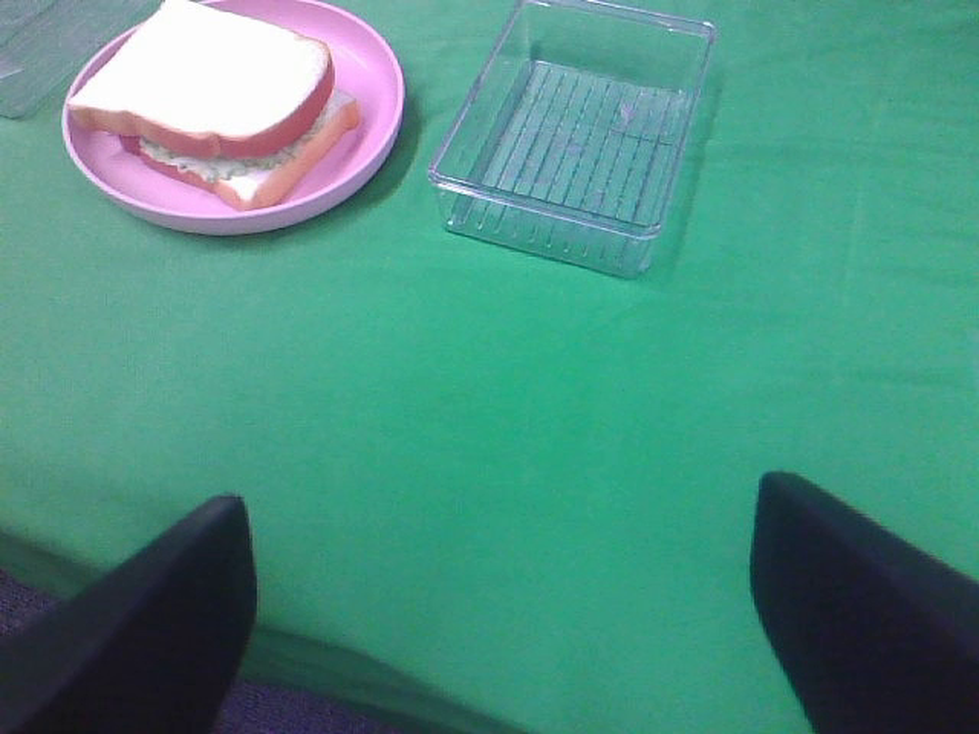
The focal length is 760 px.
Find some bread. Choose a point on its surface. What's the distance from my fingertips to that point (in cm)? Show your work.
Where the fingertips would meet: at (490, 538), depth ≈ 12.0 cm
Bread: at (185, 80), depth ≈ 44.7 cm
Forward = object depth - fingertip depth = 44.7 - 12.0 = 32.7 cm
Right of the fingertips ≈ -17.6 cm
Down from the fingertips ≈ -18.2 cm
Distance = √(forward² + right² + down²) = √(32.7² + (-17.6)² + (-18.2)²) = 41.4 cm
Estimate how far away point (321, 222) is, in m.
0.459
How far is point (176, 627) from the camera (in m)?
0.093
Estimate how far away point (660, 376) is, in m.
0.404
